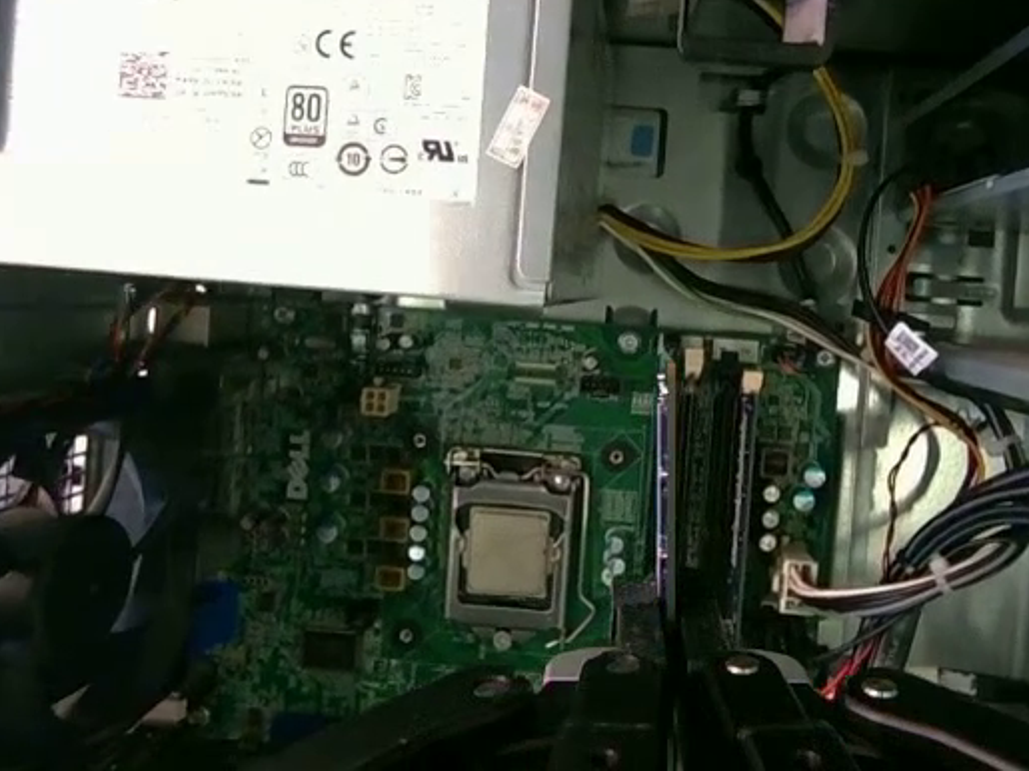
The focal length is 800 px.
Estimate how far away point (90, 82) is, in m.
0.159
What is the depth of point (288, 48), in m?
0.157
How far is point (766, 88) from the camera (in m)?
0.303
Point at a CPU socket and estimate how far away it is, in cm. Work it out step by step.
Location: (512, 546)
Edge pixels: (513, 630), (515, 452)
Size in the image = sqrt((515 - 513)^2 + (630 - 452)^2) = 178 px
Real size ≈ 6.6 cm
Depth = focal length * real size / size in the image = 800 * 6.6 / 178 = 29.7 cm
